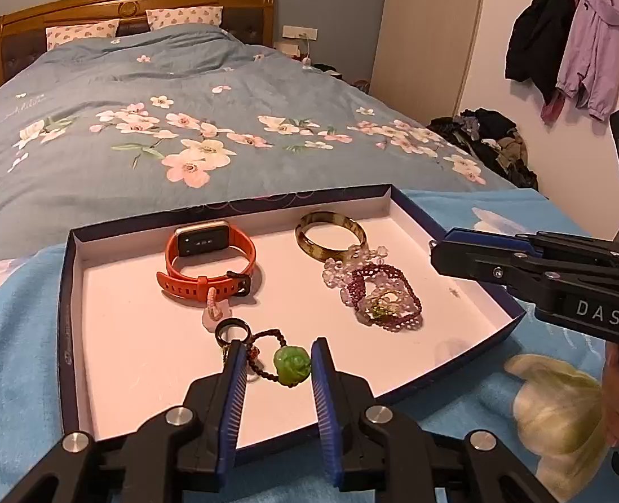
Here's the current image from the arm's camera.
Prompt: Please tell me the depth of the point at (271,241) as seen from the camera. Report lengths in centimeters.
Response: 28.6 centimeters

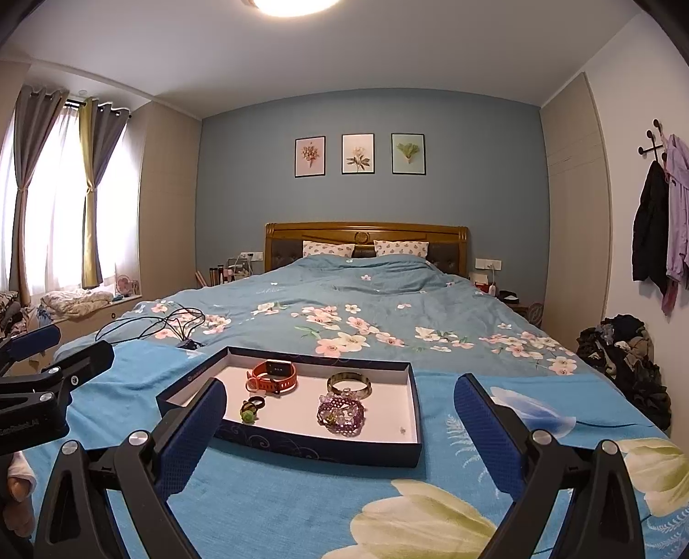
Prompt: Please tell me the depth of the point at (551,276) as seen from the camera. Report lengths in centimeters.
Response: 206.5 centimeters

